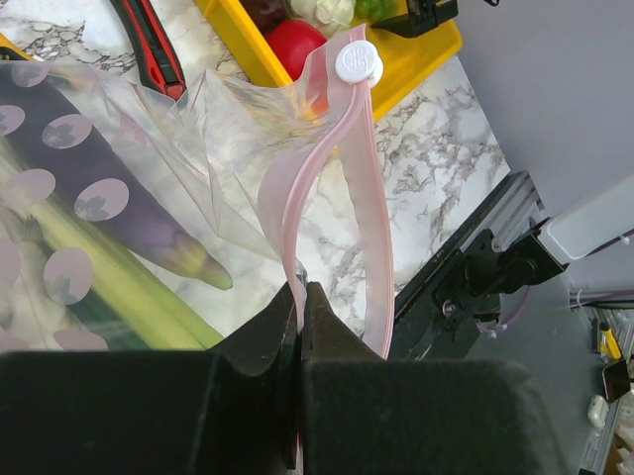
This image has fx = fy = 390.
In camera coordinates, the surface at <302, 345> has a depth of 85 mm.
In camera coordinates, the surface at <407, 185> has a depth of 574 mm.
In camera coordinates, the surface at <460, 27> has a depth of 718 mm.
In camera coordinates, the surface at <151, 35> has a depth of 369 mm.
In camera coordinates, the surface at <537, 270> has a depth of 503 mm.
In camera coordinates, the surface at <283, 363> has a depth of 75 mm.
